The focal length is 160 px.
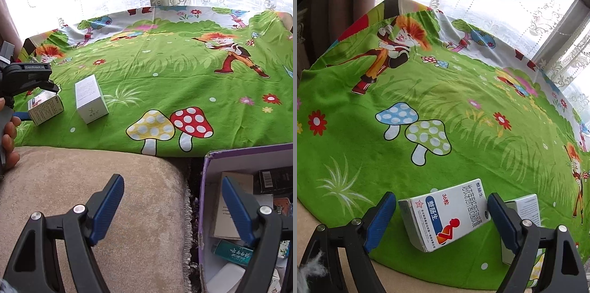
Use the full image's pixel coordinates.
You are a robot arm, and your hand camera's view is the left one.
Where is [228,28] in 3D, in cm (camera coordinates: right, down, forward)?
(25.8, -38.9, 38.8)

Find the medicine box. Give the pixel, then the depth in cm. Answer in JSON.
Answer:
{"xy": [45, 108], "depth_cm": 26.0}

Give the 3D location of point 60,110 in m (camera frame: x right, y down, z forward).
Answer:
(-0.169, -0.064, 0.284)

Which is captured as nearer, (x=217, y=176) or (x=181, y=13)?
(x=217, y=176)

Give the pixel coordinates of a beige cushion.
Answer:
(88, 192)

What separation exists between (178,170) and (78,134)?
0.528 ft

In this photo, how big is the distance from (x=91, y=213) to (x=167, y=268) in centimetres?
7.7

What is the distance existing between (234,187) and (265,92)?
8.95 inches

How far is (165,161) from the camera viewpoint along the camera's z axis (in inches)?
7.94

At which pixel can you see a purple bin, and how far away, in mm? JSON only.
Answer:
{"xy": [278, 148], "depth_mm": 157}

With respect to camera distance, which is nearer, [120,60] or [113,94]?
[113,94]

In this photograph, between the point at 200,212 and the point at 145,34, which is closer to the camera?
the point at 200,212

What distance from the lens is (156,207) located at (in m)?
0.139

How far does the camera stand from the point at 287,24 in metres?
0.210

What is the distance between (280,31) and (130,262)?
0.525m

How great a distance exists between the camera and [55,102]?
266mm

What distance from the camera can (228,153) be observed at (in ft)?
0.565

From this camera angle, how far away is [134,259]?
98 mm

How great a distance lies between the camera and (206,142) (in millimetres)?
190

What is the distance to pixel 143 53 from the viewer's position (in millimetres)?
352
